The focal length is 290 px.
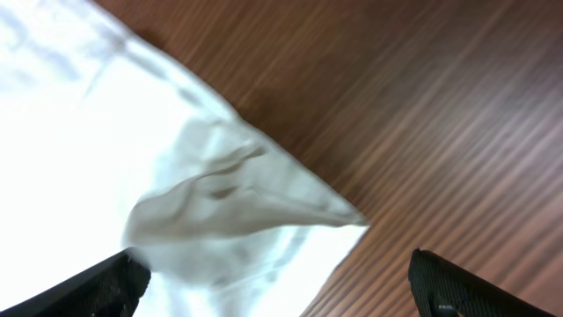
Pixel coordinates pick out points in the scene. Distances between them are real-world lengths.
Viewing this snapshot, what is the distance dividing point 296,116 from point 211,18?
75 mm

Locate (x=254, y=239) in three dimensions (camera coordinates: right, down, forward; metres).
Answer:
(-0.016, 0.054, 0.187)

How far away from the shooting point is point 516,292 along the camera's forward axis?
0.190 meters

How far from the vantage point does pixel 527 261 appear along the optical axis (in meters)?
0.186

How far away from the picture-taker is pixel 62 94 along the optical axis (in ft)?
0.578

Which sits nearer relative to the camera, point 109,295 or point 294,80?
point 109,295

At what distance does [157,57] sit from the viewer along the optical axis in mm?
170

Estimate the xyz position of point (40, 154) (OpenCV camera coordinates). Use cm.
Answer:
(-15.5, -0.2, 18.4)

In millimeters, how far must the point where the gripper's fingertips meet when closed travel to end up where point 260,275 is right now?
109

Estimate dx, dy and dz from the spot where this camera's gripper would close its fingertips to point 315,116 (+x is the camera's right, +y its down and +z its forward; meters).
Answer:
(0.022, -0.060, 0.079)

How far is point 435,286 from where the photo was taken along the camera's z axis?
8.1 cm

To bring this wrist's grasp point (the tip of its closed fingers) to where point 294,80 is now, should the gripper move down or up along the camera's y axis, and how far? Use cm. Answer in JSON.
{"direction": "up", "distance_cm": 8.1}

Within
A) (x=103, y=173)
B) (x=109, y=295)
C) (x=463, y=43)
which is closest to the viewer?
(x=109, y=295)

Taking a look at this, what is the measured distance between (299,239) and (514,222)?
0.138 m

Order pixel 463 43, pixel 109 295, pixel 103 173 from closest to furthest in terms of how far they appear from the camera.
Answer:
pixel 109 295 < pixel 463 43 < pixel 103 173

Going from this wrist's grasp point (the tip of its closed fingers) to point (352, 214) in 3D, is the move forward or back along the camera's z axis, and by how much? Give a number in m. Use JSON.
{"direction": "forward", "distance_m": 0.089}

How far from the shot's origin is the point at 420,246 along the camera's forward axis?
0.186 m

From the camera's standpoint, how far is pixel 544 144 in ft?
0.564

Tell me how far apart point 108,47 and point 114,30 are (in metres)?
0.011

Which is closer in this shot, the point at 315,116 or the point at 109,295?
the point at 109,295

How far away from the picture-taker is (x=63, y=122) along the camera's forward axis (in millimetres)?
180

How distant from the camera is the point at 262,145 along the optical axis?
0.177 metres

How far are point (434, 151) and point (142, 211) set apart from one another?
7.49 inches

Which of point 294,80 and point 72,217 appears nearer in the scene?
point 294,80

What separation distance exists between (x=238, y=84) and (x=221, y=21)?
0.121 ft

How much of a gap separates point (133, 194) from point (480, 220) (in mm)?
226

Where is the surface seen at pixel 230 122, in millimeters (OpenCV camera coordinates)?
(-30, -21, 176)
